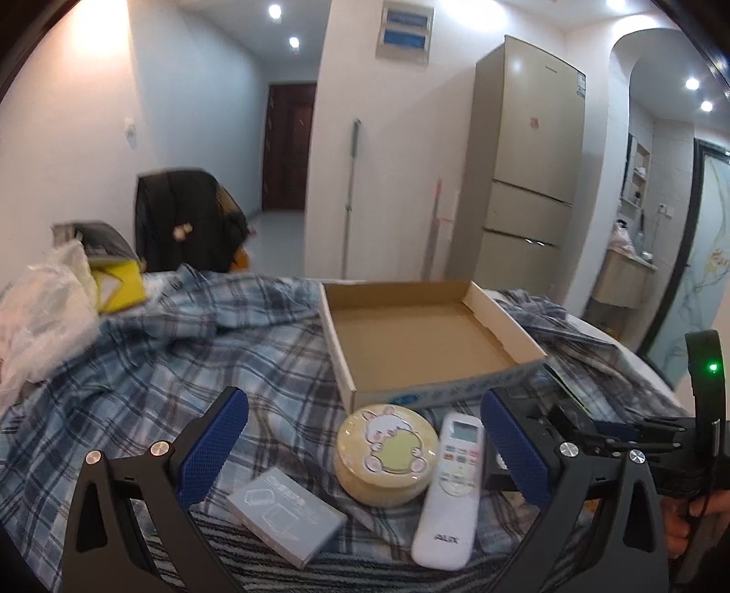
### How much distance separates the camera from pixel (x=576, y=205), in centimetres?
roughly 131.6 centimetres

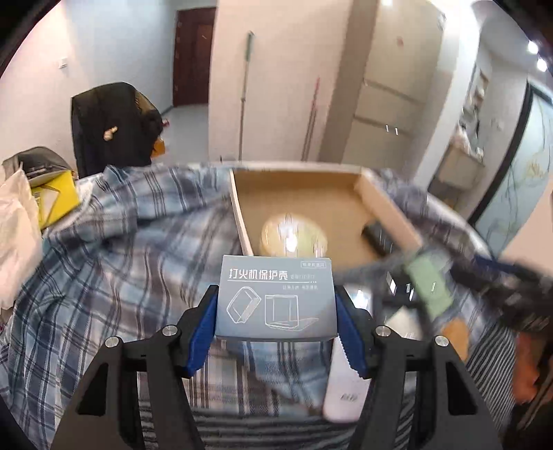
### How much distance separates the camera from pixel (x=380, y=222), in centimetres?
roughly 32.9 centimetres

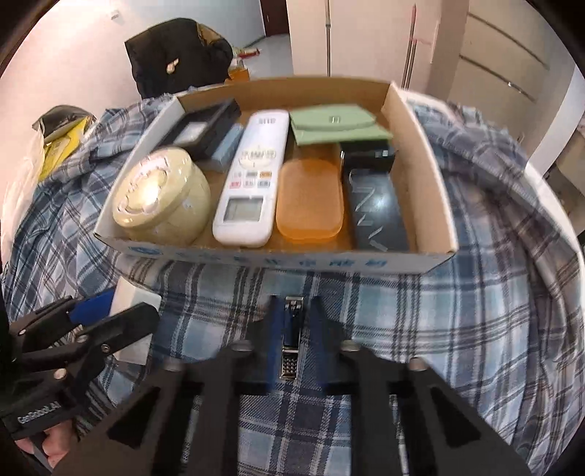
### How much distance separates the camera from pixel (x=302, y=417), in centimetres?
roughly 10.1 centimetres

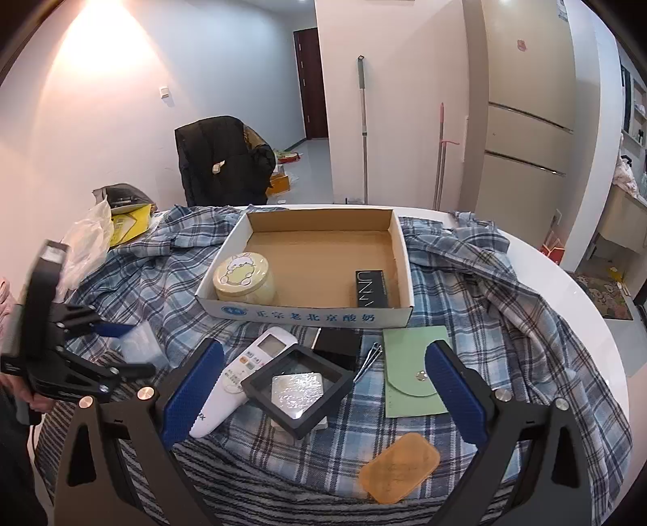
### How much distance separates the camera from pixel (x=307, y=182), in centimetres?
roughly 246.0 centimetres

